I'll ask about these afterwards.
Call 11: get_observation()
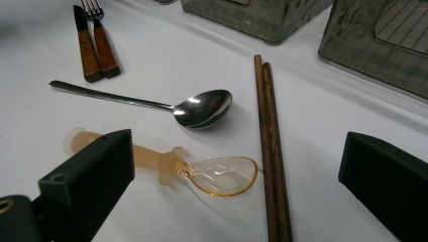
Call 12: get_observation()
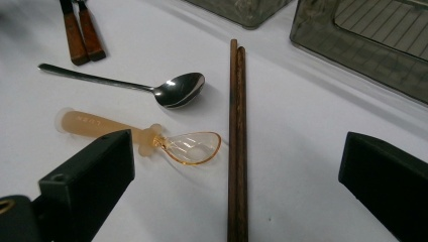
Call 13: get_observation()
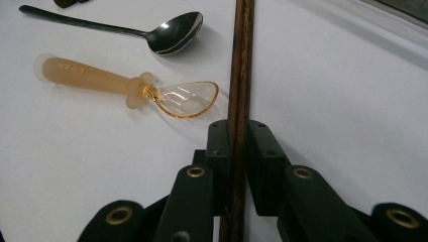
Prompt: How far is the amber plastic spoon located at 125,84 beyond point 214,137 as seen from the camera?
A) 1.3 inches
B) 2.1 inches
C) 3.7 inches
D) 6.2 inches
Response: B)

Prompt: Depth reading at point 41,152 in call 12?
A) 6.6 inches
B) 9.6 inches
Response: A)

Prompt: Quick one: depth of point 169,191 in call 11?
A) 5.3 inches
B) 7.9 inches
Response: A)

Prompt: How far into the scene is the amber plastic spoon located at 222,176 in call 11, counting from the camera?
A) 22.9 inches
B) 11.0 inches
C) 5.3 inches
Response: C)

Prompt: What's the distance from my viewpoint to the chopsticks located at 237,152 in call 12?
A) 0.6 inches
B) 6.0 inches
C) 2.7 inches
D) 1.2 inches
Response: B)

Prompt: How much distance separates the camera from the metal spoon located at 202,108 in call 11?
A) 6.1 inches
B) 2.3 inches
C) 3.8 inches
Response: A)

